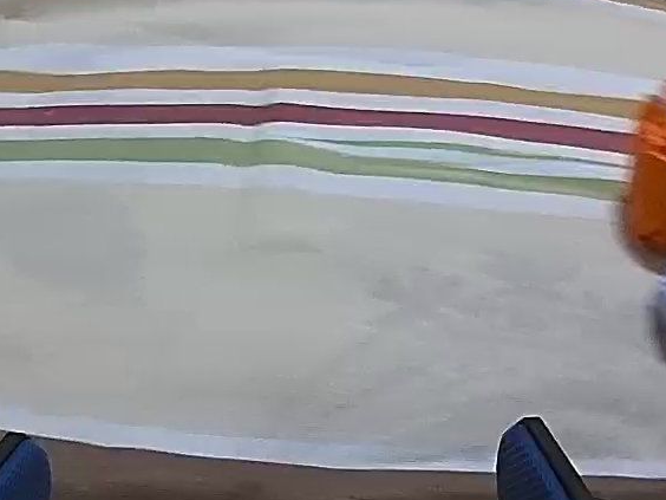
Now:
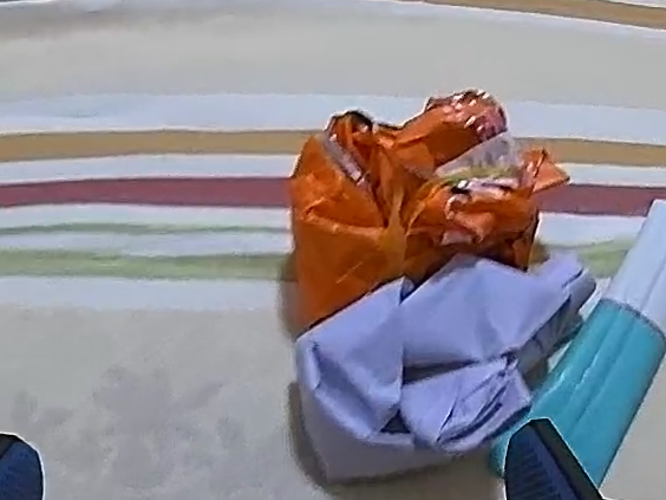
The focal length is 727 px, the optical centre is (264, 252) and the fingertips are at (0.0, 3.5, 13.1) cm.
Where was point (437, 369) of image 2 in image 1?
out of view
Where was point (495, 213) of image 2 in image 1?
out of view
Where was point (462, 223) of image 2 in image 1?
out of view
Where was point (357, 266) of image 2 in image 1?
out of view
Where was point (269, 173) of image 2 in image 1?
[582, 124]
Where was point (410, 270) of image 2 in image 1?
out of view
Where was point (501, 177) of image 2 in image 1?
out of view
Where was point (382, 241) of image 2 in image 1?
out of view
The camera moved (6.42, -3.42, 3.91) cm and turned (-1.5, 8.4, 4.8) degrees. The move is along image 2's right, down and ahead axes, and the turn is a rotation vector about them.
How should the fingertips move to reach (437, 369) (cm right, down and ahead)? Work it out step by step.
Same point in image 1: out of view, so can't triangulate
Depth by eye ≈ 13.1 cm
Right of the camera = (x - centre x) × depth / focal length = (437 - 264) × 13.1 / 727 = 3.1 cm
Down from the camera = (y - centre y) × depth / focal length = (369 - 252) × 13.1 / 727 = 2.1 cm
Offset = (right, down, depth) - fingertips = (3.1, 2.1, 13.1) - (0.0, 3.5, 13.1) = (3.1, -1.4, 0.0) cm
Between the fingers? maybe
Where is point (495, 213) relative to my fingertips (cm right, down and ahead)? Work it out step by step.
Same point in image 1: out of view, so can't triangulate
Depth by eye ≈ 13.9 cm
Right of the camera ≈ 4.6 cm
Down from the camera ≈ -0.8 cm
Offset = (right, down, depth) - fingertips = (4.6, -0.8, 13.9) - (0.0, 3.5, 13.1) = (4.6, -4.3, 0.8) cm
Between the fingers? no
